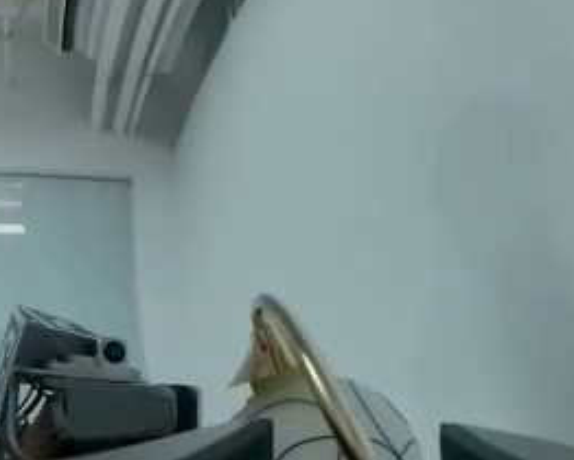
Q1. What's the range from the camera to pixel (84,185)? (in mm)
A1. 2060

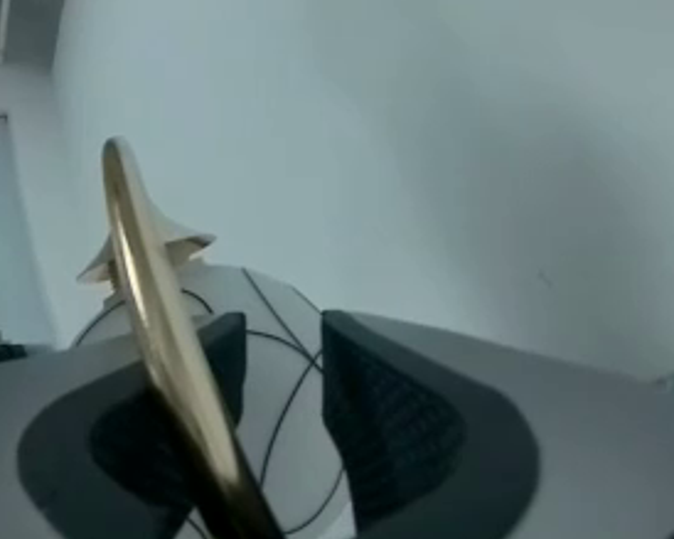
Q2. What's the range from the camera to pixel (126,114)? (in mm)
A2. 969

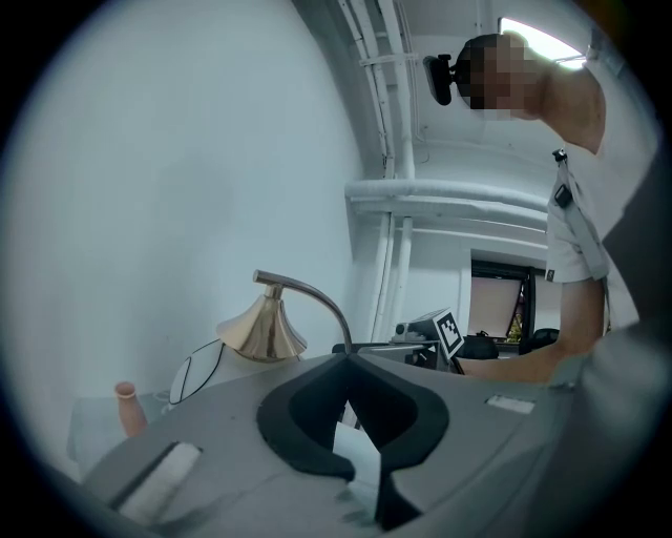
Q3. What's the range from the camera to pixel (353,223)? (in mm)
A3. 1489

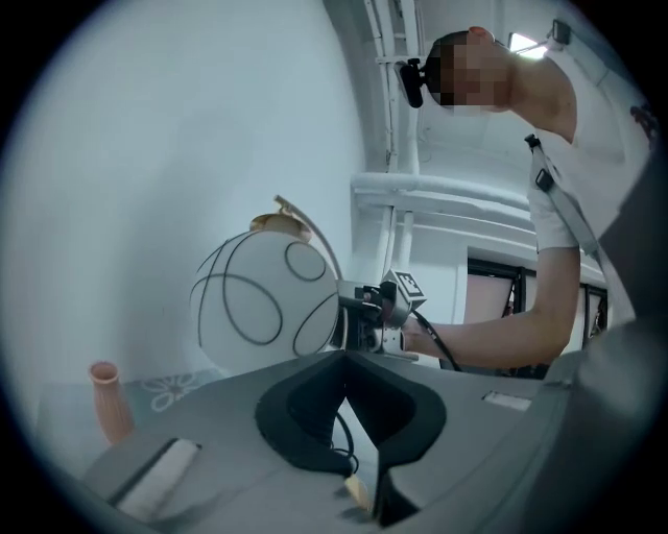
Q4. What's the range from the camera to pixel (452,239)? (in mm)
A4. 1335

